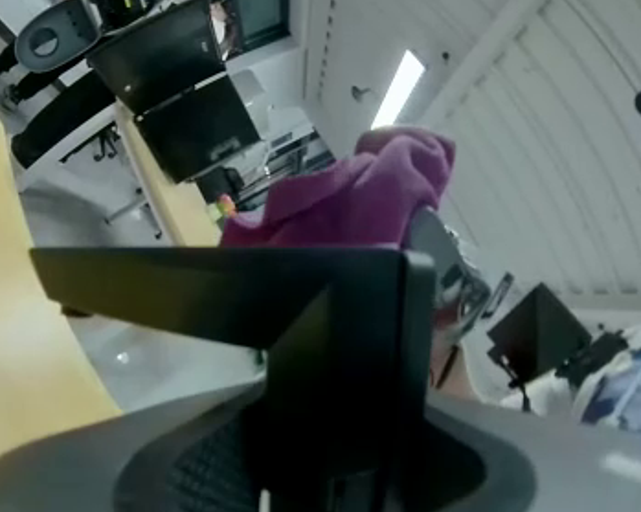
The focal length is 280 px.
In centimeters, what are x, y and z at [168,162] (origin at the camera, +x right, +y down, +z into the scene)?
(-67.0, -41.3, 109.0)

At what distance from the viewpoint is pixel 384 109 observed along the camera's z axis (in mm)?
2113

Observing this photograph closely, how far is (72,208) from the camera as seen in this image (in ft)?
4.418

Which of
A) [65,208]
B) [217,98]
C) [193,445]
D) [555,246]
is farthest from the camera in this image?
[555,246]

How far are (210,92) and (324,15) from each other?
242.2 centimetres

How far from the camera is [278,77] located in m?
3.171

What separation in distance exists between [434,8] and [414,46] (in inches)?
15.10

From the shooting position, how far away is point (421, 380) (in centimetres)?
7.2

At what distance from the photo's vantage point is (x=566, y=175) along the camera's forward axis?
52.46 inches

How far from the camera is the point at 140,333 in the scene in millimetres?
1472

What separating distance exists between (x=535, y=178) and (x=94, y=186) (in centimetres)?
316.9

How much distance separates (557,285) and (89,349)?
2883mm

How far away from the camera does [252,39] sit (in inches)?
108.06

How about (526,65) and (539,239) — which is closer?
(526,65)

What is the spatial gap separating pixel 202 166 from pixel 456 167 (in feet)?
6.730

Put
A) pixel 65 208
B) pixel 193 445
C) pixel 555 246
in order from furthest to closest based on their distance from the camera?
pixel 555 246, pixel 65 208, pixel 193 445

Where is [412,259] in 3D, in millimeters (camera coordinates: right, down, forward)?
(25, 1, 72)

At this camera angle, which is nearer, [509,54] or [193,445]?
[193,445]

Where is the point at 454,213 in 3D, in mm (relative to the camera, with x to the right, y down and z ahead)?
(1329, -418, 2580)

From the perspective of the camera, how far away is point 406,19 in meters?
1.683

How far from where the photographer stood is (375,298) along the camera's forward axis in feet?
0.239

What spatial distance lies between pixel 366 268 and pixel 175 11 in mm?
1085

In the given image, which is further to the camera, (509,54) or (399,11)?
(399,11)
